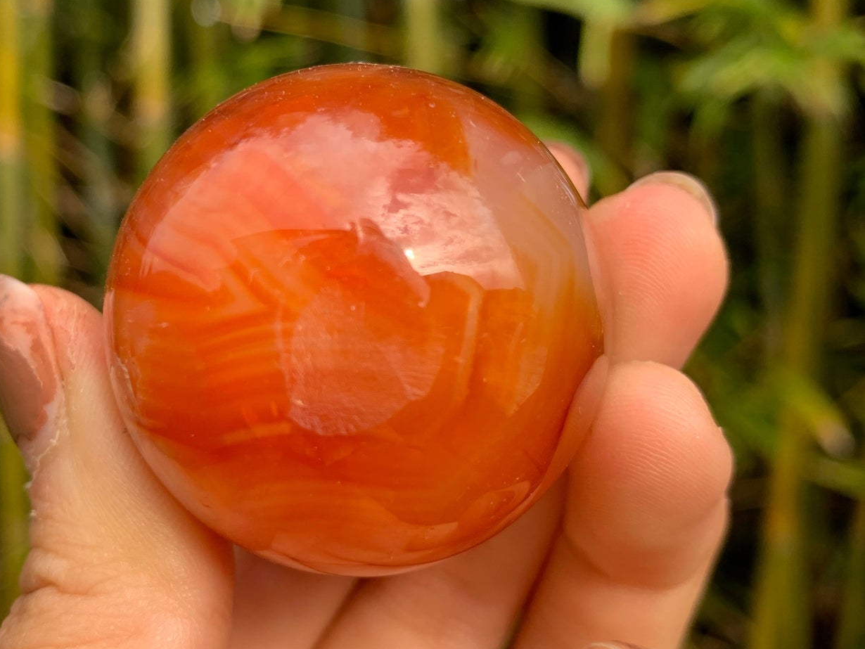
How wide is the carnelian sphere near column 353, row 317, for grasping purposes? Answer: 0.052 m
